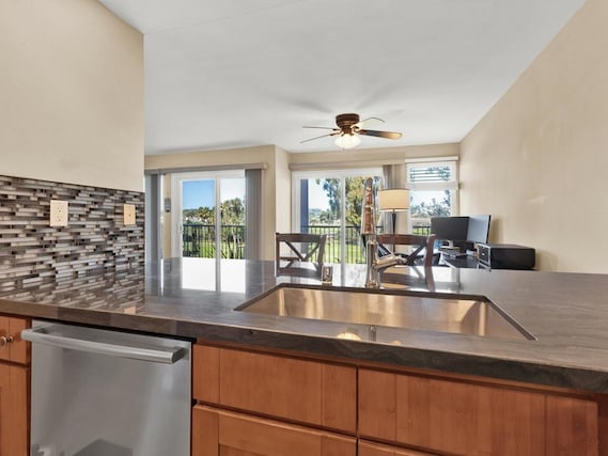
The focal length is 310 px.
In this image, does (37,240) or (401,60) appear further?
(401,60)

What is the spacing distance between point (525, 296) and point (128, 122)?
2.02m

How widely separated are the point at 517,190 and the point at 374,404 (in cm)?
285

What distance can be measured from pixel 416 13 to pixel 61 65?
1.93 meters

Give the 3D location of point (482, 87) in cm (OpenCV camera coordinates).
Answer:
(168, -133, 289)

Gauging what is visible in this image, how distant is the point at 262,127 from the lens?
4.11 m

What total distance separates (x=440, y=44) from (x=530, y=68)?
90cm

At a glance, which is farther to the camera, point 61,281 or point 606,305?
point 61,281

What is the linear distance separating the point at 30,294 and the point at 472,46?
2.88m

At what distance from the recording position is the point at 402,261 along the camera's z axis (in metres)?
1.25

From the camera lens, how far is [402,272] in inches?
60.3

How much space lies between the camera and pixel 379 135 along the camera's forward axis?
324 centimetres

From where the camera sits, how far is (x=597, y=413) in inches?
20.6

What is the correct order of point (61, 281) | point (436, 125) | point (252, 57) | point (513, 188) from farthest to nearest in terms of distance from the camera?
1. point (436, 125)
2. point (513, 188)
3. point (252, 57)
4. point (61, 281)

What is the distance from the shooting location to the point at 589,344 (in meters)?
0.59

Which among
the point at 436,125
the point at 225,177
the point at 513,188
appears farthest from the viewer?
the point at 225,177

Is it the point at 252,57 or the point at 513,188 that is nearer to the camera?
the point at 252,57

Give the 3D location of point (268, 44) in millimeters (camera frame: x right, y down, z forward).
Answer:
(-251, -1308, 2176)

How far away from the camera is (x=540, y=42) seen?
7.12 ft

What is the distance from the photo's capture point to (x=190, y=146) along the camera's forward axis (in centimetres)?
512

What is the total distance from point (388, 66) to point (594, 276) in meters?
2.01

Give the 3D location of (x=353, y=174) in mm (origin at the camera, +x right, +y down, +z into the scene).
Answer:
(873, -949, 5442)

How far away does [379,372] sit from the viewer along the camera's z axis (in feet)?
2.01
